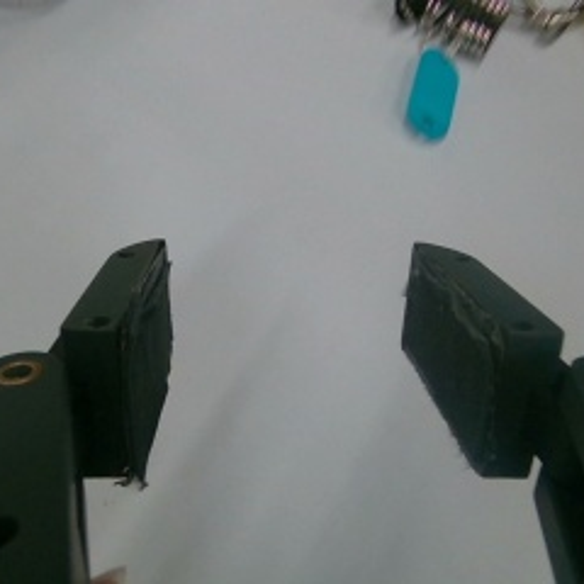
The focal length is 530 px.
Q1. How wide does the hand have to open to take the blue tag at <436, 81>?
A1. About 1.9 centimetres.

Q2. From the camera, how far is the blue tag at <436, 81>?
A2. About 22.3 centimetres.

